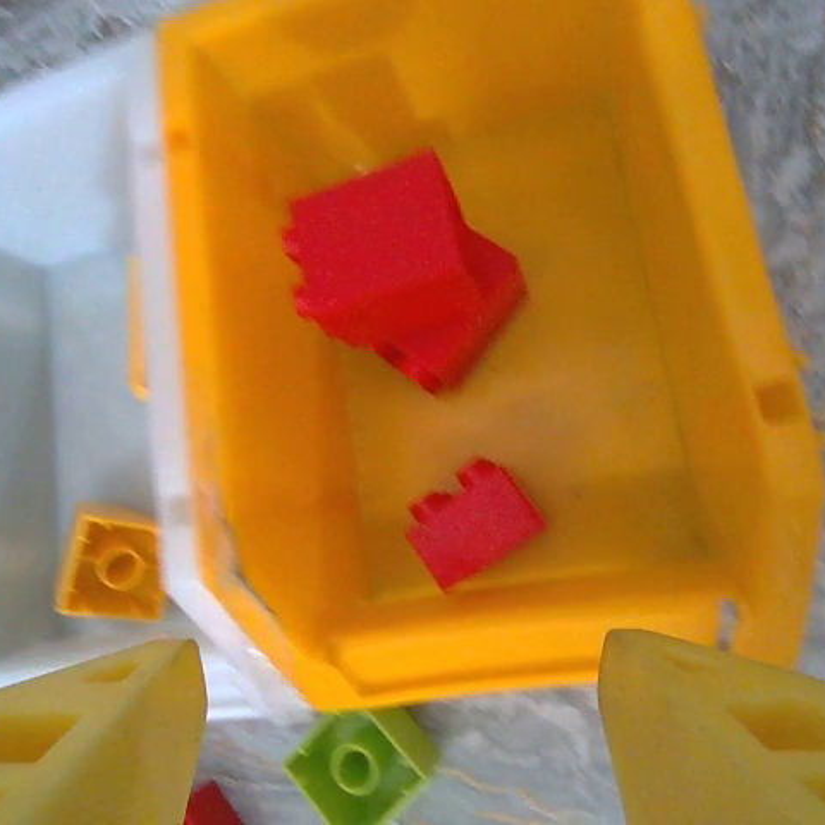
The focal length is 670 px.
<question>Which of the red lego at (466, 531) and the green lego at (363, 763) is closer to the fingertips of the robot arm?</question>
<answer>the red lego</answer>
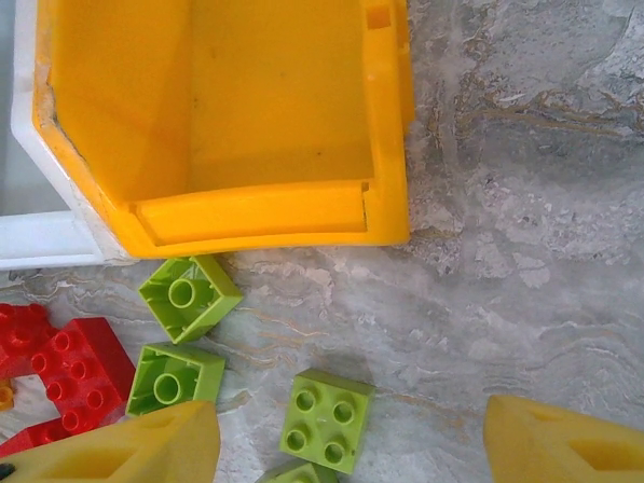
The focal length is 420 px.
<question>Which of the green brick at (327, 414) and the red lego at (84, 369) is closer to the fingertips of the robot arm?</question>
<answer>the green brick</answer>
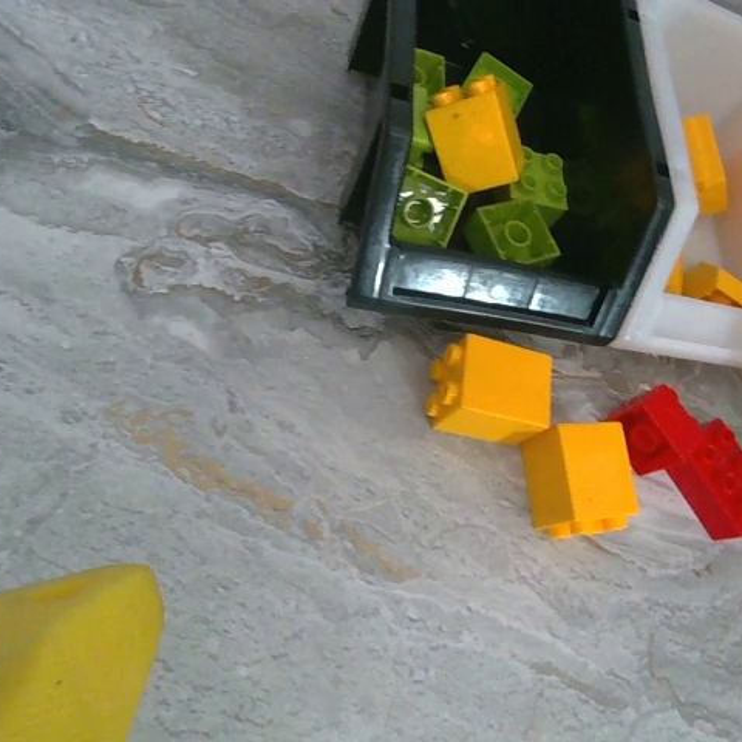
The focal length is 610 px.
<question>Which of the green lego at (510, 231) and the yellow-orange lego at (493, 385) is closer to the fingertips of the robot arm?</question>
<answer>the yellow-orange lego</answer>
